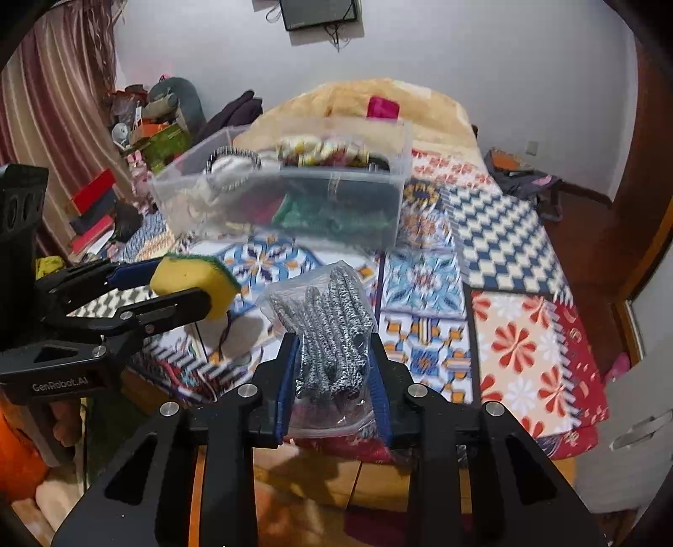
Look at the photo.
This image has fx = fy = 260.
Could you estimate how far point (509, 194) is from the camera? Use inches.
Roughly 40.6 in.
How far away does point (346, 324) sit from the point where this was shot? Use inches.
Roughly 4.5 in.
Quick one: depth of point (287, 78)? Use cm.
Roughly 119.5 cm.
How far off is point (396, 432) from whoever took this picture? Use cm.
Roughly 6.3 cm.
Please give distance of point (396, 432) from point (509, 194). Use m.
Roughly 1.397 m.
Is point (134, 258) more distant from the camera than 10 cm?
Yes.
